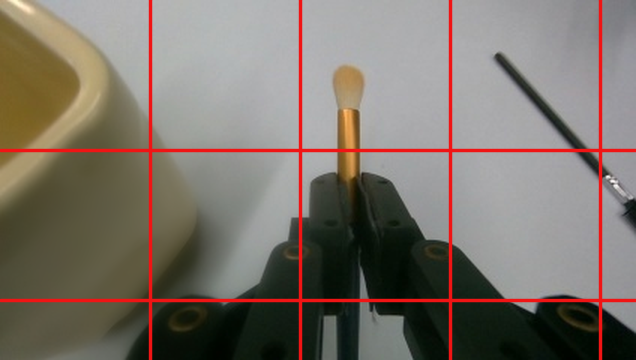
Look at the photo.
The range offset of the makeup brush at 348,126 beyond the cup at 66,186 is 3.0 cm.
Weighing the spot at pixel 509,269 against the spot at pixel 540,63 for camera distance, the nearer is the spot at pixel 509,269.
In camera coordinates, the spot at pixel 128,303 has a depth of 13.8 cm.
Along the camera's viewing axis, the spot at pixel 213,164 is 18.3 cm out.
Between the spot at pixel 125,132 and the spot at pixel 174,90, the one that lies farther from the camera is the spot at pixel 174,90.
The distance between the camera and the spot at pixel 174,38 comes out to 21.1 cm.
